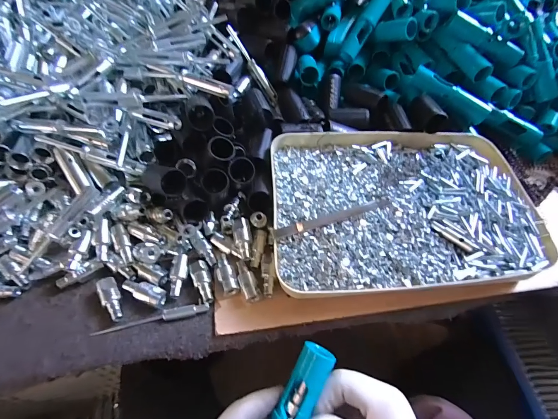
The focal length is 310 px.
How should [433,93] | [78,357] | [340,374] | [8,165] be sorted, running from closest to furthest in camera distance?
[340,374] < [78,357] < [8,165] < [433,93]

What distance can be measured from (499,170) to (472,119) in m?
0.090

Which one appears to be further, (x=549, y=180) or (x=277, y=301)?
(x=549, y=180)

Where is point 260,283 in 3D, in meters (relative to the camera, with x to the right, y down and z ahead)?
(-0.021, 0.088, 0.370)

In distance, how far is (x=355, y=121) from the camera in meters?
0.470

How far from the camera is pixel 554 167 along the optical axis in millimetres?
501

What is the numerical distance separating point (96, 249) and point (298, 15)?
1.536ft

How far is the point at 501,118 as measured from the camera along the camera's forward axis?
0.486m

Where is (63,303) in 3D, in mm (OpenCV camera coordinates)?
(-253, 110, 367)

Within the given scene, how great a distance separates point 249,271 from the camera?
37.6 centimetres

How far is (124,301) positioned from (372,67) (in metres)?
0.525

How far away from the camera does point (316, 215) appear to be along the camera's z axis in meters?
0.368

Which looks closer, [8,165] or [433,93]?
[8,165]

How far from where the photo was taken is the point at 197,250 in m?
0.400

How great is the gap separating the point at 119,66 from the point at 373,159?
38.6cm

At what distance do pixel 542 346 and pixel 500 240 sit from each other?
38.1 centimetres

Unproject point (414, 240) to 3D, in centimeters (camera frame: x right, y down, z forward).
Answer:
(15.7, 3.6, 36.2)

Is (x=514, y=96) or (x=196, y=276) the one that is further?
(x=514, y=96)

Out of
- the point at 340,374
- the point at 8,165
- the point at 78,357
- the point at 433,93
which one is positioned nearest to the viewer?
the point at 340,374

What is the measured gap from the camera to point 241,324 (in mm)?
350

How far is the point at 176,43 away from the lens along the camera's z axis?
45.1 cm

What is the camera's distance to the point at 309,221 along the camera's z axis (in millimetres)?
364

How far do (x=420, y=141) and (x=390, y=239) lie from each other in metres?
0.188
